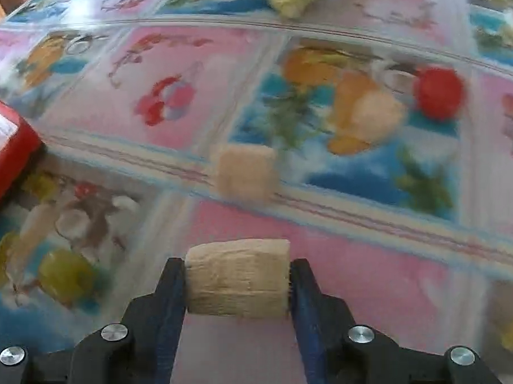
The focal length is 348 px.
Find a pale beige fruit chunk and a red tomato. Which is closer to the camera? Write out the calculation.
Pale beige fruit chunk: at (238, 278), depth: about 10.8 cm
Red tomato: at (437, 92), depth: about 15.8 cm
Comparison: 10.8 < 15.8
Closer: pale beige fruit chunk
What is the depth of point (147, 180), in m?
0.184
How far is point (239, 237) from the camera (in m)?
0.155
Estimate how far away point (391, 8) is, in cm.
24.2
